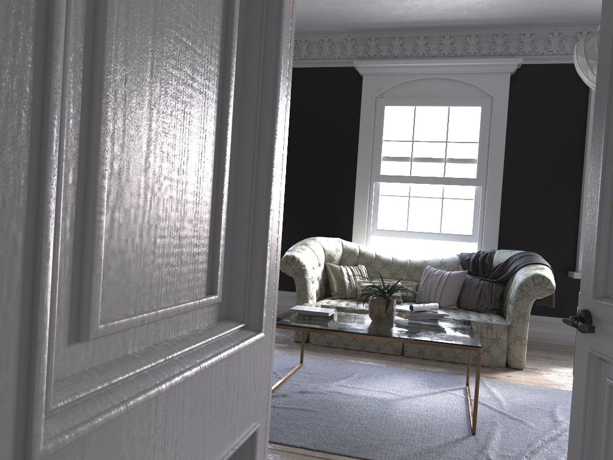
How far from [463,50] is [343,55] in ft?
5.15

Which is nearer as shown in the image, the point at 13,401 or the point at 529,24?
the point at 13,401

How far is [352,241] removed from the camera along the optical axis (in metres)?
7.09

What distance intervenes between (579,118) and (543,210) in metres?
1.19

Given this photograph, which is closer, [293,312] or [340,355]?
[293,312]

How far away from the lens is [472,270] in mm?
6050

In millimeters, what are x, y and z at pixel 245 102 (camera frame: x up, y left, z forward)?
(227, 100, 872)

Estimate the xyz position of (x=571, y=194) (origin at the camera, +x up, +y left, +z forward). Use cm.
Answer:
(57, -327, 653)

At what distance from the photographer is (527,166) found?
666cm

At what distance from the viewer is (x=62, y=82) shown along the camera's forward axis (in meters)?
0.44

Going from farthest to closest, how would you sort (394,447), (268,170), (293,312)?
1. (293,312)
2. (394,447)
3. (268,170)

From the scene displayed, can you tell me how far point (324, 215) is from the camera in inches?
289

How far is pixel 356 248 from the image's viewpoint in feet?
21.5

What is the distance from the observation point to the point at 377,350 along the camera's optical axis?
17.9ft

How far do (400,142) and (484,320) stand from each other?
274 centimetres

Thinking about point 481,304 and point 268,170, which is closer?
point 268,170

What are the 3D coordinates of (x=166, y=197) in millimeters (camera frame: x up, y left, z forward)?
(54, 176, 664)

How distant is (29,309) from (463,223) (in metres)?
6.82

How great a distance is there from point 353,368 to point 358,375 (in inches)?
8.9

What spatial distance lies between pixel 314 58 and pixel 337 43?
1.24 feet

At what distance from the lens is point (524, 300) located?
512cm

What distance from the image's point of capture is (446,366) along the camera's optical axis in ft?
16.6

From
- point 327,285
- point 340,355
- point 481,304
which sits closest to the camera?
point 340,355
